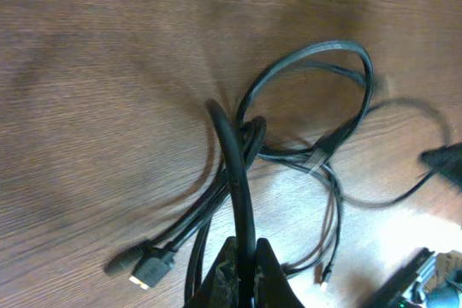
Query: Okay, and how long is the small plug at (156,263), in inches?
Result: 1.4 inches
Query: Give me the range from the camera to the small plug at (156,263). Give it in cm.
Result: 22.1 centimeters
